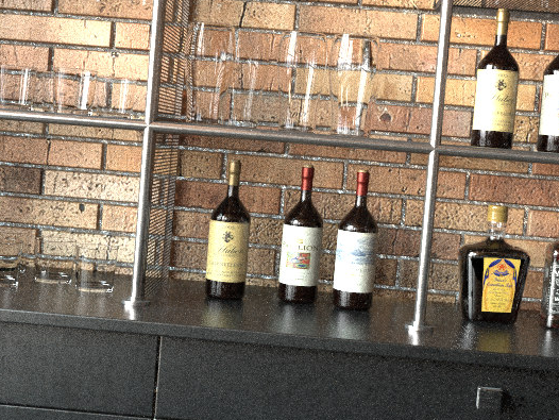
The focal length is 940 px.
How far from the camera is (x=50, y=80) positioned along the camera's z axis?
205 centimetres

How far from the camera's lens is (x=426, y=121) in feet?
7.20

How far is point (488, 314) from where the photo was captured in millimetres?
1982

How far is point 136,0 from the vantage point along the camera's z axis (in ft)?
6.69

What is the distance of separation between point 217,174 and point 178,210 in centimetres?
13

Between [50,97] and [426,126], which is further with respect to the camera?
[426,126]

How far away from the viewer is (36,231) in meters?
2.25

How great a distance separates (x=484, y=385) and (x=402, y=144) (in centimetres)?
48

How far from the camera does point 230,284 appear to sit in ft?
6.57

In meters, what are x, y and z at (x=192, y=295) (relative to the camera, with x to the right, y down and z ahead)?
(-0.19, 0.18, 2.04)

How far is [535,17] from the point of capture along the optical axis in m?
2.16

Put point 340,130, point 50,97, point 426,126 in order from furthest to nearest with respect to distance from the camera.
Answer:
point 426,126 > point 50,97 > point 340,130

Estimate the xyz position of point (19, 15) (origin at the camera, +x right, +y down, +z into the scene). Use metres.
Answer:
(-0.61, -0.46, 2.21)

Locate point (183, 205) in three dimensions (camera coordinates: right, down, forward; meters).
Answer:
(-0.23, -0.01, 2.24)

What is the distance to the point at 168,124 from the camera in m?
1.85

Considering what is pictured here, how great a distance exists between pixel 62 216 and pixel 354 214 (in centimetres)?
72

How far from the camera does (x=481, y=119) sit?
1.97m

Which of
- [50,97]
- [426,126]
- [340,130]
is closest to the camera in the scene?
[340,130]

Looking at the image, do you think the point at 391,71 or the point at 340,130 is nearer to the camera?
the point at 340,130

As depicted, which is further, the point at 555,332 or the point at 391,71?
the point at 391,71

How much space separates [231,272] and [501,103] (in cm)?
67

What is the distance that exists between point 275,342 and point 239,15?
2.78ft

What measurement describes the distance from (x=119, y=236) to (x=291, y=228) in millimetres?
466
